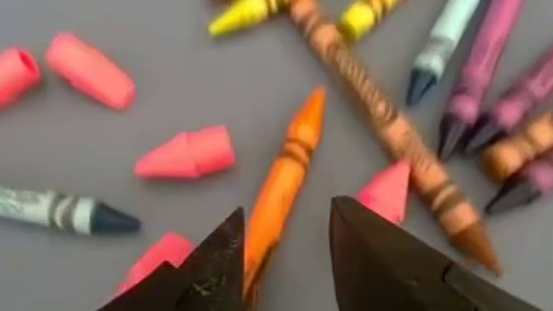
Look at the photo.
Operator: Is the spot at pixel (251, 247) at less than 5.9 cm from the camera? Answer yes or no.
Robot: no
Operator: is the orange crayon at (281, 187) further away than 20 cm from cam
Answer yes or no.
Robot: no
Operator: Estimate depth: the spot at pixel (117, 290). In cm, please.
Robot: 12.0 cm
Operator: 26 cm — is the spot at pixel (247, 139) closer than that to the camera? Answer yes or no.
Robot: yes
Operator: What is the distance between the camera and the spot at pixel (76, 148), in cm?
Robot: 13.2 cm
